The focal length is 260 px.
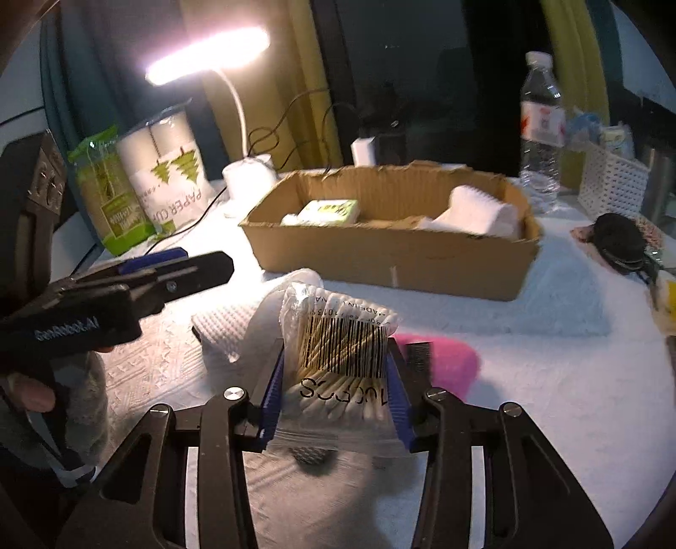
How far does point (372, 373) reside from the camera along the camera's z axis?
0.356 feet

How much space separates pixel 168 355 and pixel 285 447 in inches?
5.99

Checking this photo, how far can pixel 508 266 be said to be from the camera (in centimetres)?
16.2

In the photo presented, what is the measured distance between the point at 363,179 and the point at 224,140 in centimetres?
44.9

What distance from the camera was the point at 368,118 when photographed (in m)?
0.34

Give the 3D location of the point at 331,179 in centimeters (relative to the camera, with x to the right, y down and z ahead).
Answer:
(-0.3, -11.9, 30.4)

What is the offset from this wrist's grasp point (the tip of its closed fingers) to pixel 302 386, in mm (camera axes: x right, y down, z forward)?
(-15, 10, -27)

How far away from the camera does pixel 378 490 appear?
0.358 feet

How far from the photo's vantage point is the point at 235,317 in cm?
15.3

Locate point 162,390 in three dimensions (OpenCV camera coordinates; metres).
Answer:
(-0.155, 0.102, 0.180)

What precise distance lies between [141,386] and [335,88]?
0.81 metres

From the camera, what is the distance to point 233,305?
161 mm

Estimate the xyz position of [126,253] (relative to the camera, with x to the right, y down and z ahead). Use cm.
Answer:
(-42.7, -4.7, 41.0)

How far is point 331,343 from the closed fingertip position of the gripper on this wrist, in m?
0.02

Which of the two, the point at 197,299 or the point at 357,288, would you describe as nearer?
the point at 357,288

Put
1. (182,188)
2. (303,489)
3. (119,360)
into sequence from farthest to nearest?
(182,188) → (119,360) → (303,489)

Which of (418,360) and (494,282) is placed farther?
(494,282)

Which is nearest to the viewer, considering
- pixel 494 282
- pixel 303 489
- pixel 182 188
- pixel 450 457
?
pixel 450 457

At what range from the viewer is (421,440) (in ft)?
0.20

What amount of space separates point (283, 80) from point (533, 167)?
1.762 feet

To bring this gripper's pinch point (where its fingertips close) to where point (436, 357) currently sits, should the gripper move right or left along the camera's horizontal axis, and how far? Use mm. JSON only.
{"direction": "right", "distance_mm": 58}

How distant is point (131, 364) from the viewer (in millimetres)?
204

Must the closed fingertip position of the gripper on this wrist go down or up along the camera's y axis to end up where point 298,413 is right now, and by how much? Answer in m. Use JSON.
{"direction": "down", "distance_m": 0.022}

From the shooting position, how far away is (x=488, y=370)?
0.494 feet

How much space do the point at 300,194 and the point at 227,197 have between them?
9.58 inches

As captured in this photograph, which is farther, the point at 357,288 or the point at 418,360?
the point at 357,288

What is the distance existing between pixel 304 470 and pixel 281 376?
8.3 cm
